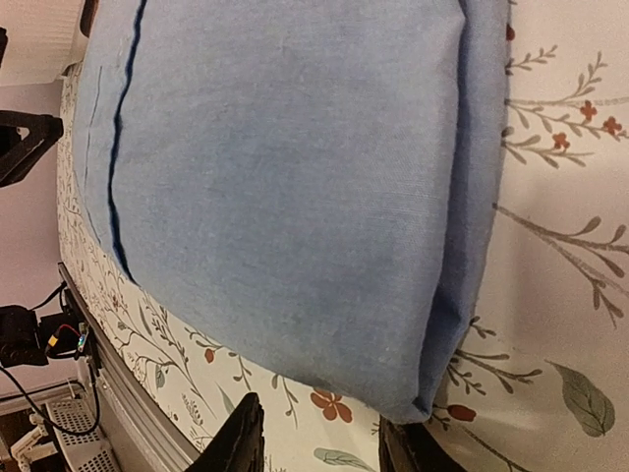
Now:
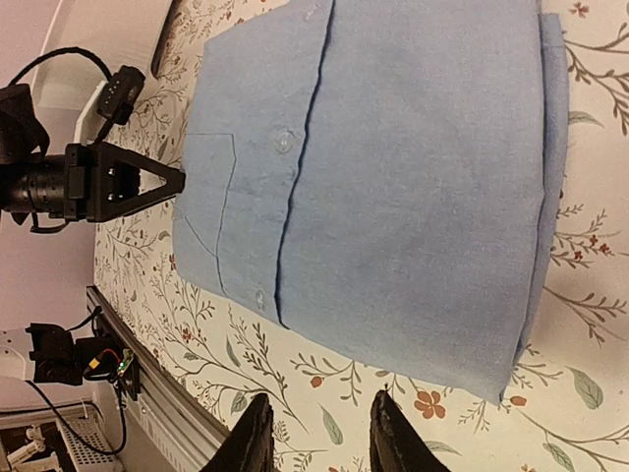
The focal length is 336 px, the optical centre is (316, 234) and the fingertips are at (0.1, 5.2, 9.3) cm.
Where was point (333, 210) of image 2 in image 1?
[152, 119]
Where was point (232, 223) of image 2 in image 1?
[90, 164]
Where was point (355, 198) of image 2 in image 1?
[171, 94]
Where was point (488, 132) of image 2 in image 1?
out of view
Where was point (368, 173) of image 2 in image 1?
[183, 56]
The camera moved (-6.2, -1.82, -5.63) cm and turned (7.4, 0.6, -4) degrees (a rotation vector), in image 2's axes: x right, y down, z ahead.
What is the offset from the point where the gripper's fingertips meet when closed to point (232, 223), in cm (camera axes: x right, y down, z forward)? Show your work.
In image 1: (90, 164)
Lens distortion: too large to triangulate
Depth ≈ 19.9 cm
Right of the camera = (x − centre x) × depth / focal length = (232 − 316) × 19.9 / 336 = -5.0 cm
Down from the camera = (y − centre y) × depth / focal length = (223 − 234) × 19.9 / 336 = -0.7 cm
Offset = (right, down, depth) − fingertips = (-5.0, -0.7, 19.9) − (0.1, 5.2, 9.3) = (-5.1, -5.9, 10.6) cm
Between the fingers? no
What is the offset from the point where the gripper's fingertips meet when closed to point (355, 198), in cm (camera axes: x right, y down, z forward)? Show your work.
In image 1: (171, 94)
Lens distortion: large, but it mostly cancels out here
With the camera's turn undone = (171, 94) rotated by (-7.4, -0.6, 4) degrees = (182, 133)
Shift in x = 182 − 355 = -173 px
Pixels from centre = 182 − 316 = -134 px
Depth = (focal length × move right − pixels from centre × move ahead) / shift = (336 × (-6.2) − (-134) × (-5.63)) / (-173) = (-2083.2 − 754.42) / (-173) = -2837.62 / (-173) = 16.4 cm
Right of the camera = (x − centre x) × depth / focal length = (355 − 316) × 16.4 / 336 = 1.9 cm
Down from the camera = (y − centre y) × depth / focal length = (198 − 234) × 16.4 / 336 = -1.8 cm
Offset = (right, down, depth) − fingertips = (1.9, -1.8, 16.4) − (0.1, 5.2, 9.3) = (1.8, -7.0, 7.1) cm
Between the fingers? no
